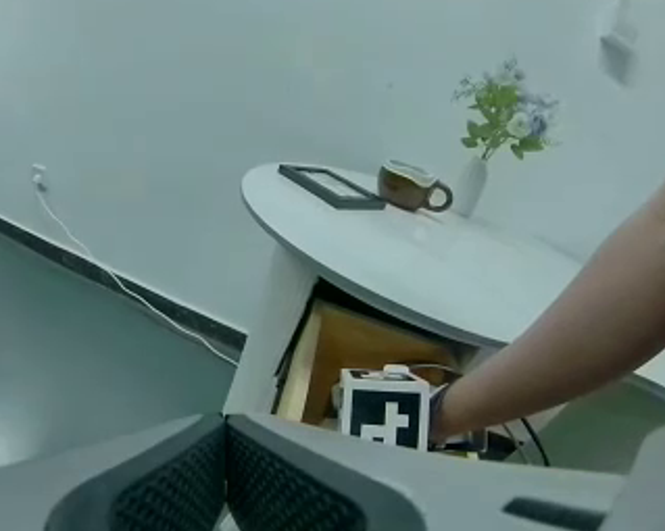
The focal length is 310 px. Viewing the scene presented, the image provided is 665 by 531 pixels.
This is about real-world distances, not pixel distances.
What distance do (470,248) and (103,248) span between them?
1.198 metres

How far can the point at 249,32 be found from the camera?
677 millimetres

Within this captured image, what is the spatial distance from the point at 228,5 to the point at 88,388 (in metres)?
1.183

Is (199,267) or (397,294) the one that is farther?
(199,267)

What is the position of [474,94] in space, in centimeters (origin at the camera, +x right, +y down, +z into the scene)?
(28.8, -31.6, 58.1)

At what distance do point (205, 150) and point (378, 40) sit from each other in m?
0.539

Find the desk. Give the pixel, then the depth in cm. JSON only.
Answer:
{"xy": [422, 267], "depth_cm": 36.8}

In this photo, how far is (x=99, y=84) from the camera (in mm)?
729

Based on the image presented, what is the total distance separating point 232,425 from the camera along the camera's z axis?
0.305 feet

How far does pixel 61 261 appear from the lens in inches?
41.02

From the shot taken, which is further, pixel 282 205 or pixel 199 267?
pixel 199 267

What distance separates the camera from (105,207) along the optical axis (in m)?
0.919

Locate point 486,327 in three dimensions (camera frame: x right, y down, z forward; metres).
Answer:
(0.146, 0.057, 0.302)

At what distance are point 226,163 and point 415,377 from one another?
2.553ft

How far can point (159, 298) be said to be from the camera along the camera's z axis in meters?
1.057

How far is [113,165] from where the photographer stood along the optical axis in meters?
0.850

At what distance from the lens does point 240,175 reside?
84.5cm

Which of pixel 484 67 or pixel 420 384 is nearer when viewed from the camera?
pixel 420 384
